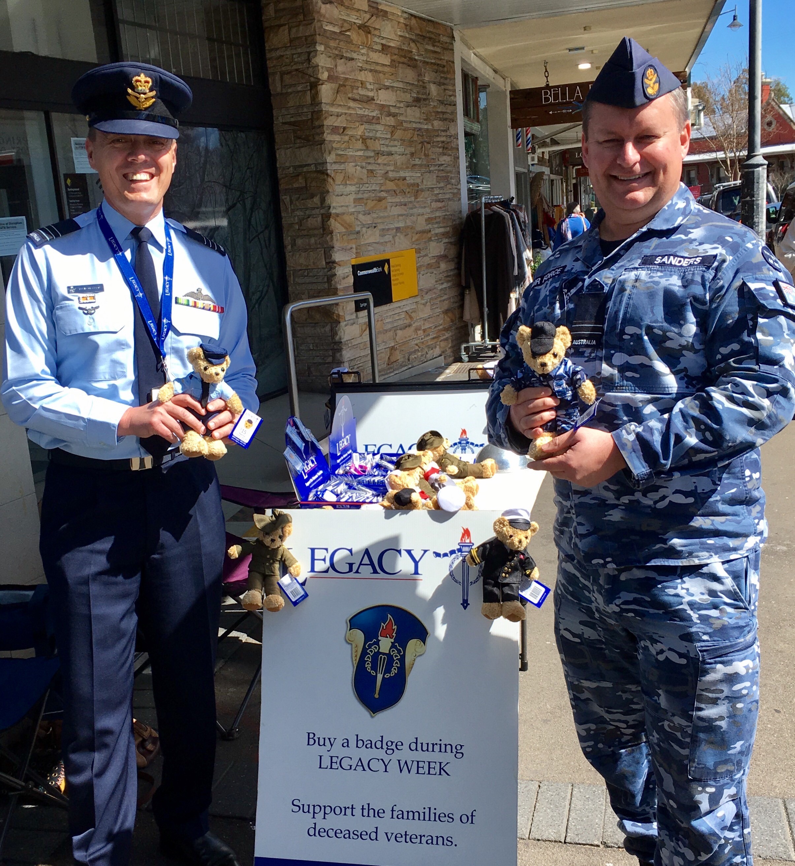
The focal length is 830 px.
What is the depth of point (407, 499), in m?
2.270
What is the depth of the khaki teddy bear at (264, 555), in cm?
219.5
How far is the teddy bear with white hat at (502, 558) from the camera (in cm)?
206.1
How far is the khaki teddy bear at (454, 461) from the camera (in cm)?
255.9
